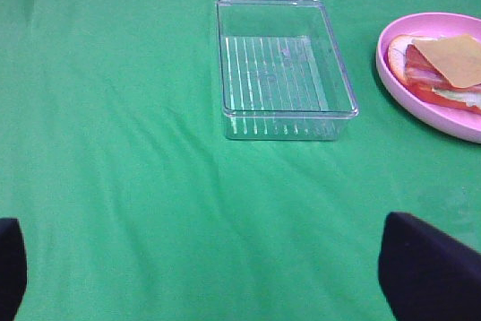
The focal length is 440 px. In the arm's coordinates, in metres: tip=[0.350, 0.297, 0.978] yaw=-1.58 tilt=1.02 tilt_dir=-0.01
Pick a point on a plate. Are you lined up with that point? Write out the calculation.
Plate: pixel (464, 125)
Where the gripper would land if it went straight down: below the picture
Gap right in the picture ≈ 0.276 m
Gap up in the picture ≈ 0.236 m
Picture right, in the arm's axes = (cos(yaw), sin(yaw)) = (cos(-1.58), sin(-1.58)) = (-0.009, -1.000)
Picture up, in the arm's axes = (-sin(yaw), cos(yaw)) = (1.000, -0.009)
Move = gap right × picture right + gap up × picture up = 0.276 × (-0.009, -1.000) + 0.236 × (1.000, -0.009) = (0.234, -0.278) m
New position = tip + move = (0.350, 0.297) + (0.234, -0.278) = (0.584, 0.019) m
Distance to move = √(0.234² + (-0.278)²) = 0.363 m
Lined up (within 0.02 m)? 0.363 ≥ 0.02, so no
